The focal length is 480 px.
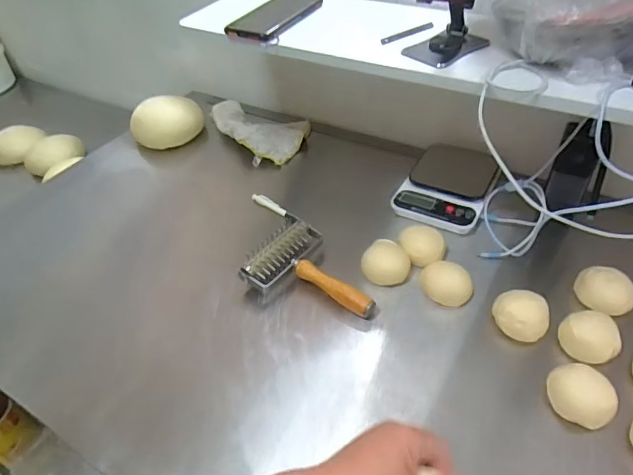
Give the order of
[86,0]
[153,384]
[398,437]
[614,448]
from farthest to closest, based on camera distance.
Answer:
[86,0] > [153,384] > [614,448] > [398,437]

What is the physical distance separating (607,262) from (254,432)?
597 millimetres

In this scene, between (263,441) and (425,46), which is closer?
(263,441)

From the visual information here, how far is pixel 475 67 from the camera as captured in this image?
22.50 inches

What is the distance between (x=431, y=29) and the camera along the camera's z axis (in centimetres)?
68.0

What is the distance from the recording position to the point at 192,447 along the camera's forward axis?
51.6cm

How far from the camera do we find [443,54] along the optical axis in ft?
1.958

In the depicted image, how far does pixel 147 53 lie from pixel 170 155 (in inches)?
29.31

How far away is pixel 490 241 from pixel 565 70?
26.0 cm

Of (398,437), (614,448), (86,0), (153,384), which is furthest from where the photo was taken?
(86,0)

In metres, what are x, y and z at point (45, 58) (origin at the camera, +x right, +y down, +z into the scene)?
(-0.927, -0.612, 1.648)

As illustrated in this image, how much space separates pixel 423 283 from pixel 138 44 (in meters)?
1.316

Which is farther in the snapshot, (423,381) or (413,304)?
(413,304)

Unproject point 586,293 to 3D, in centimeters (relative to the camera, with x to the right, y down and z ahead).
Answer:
(33.4, 7.0, 59.5)

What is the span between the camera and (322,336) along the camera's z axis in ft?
1.986

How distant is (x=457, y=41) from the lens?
614 mm

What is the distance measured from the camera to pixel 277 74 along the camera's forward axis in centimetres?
99.4

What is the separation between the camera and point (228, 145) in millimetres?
957

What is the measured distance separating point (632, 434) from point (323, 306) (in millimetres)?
360

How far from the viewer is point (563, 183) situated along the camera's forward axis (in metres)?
0.714

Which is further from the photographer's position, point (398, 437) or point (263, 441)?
point (263, 441)

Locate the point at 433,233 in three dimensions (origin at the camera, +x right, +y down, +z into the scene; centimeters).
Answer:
(16.0, -0.5, 65.9)

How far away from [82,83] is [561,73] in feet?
5.288
